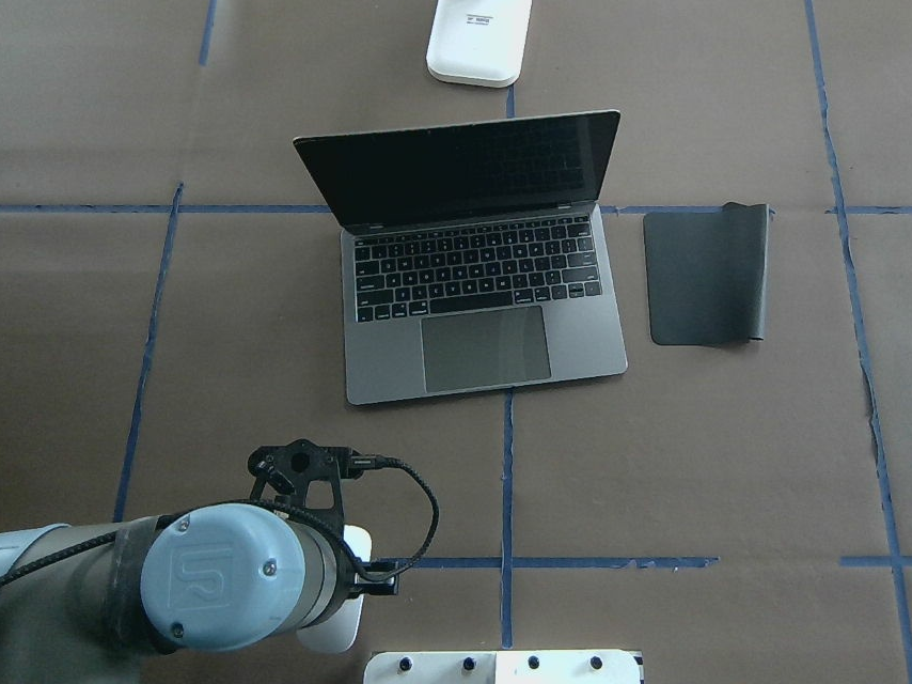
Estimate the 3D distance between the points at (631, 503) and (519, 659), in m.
0.19
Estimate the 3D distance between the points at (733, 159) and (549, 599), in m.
0.56
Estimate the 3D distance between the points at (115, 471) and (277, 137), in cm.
42.6
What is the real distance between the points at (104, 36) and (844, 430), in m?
1.03
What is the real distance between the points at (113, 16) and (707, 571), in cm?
100.6
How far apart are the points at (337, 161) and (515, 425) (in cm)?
38.5
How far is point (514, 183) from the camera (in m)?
0.89
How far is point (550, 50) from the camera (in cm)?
98.2
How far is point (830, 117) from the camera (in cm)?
94.5
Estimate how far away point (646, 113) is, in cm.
94.3
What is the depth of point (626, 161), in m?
0.93
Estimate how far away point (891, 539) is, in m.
0.77
